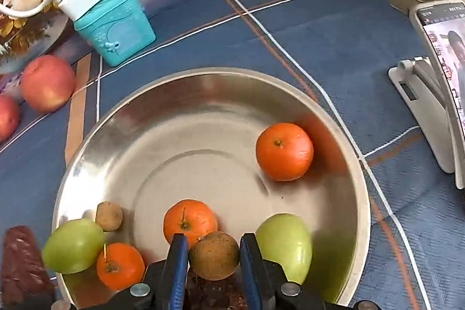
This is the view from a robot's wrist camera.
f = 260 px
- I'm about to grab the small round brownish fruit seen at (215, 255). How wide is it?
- 2.4 centimeters.
